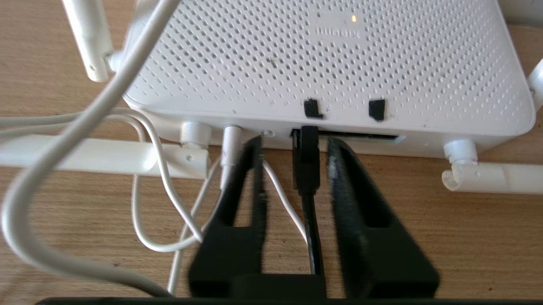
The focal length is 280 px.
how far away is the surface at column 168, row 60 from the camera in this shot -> 133 mm
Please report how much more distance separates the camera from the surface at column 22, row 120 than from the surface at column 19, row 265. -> 23 mm
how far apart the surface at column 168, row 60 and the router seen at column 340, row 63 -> 85 mm
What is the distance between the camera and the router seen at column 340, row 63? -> 138 mm
